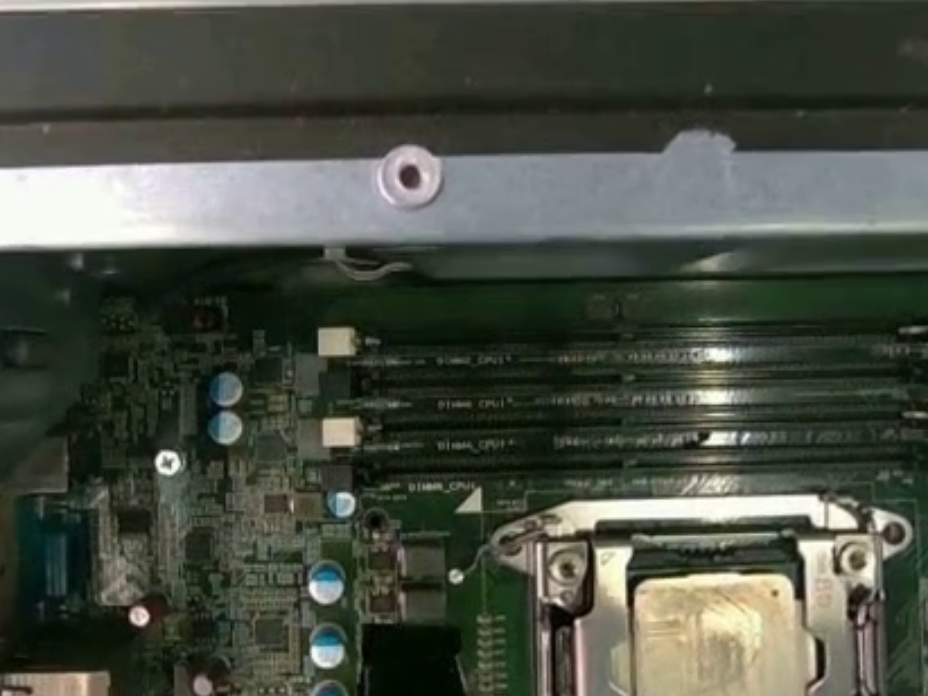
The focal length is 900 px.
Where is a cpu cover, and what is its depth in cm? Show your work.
Position in the image: (590, 651)
Edges: (534, 627), (884, 650)
Size in pixels = sqrt((884 - 534)^2 + (650 - 627)^2) = 351 px
Actual size: about 8.3 cm
Depth = focal length * actual size / size in pixels = 900 * 8.3 / 351 = 21.3 cm
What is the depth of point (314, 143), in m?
0.07
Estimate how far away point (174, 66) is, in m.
0.07
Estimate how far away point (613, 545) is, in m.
0.21
